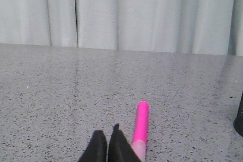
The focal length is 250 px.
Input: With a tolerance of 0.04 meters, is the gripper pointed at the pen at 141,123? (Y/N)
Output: N
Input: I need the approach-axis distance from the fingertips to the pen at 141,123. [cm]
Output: approximately 16.0 centimeters
